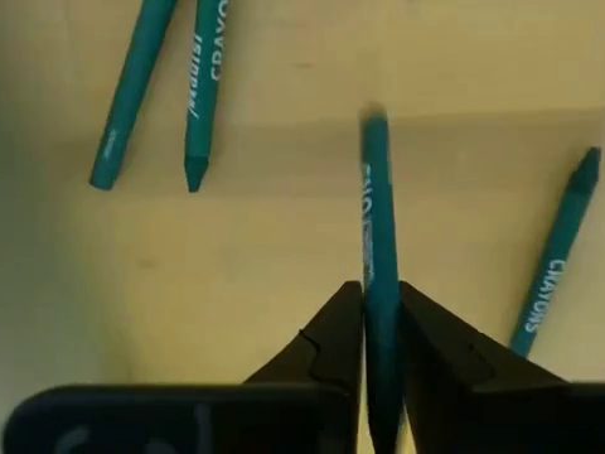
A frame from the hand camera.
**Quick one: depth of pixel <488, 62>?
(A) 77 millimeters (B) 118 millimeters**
B

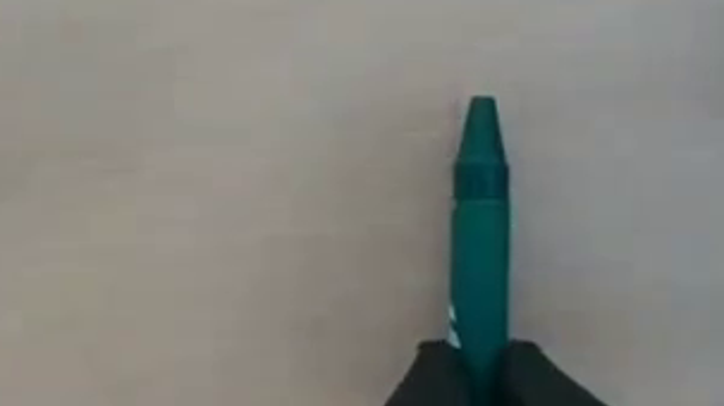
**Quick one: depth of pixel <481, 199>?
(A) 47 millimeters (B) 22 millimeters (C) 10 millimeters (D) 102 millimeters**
D

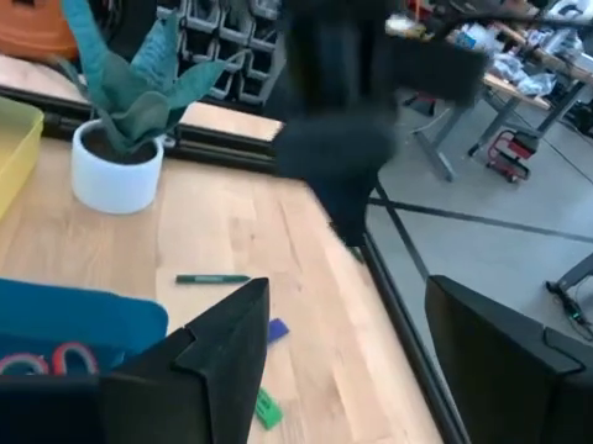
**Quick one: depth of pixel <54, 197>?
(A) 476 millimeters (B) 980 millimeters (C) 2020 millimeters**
A

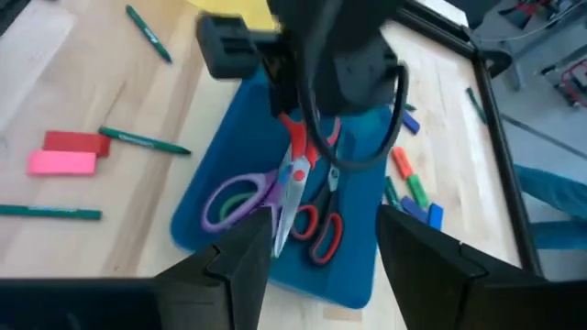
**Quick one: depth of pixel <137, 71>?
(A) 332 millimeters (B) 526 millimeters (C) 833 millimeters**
A

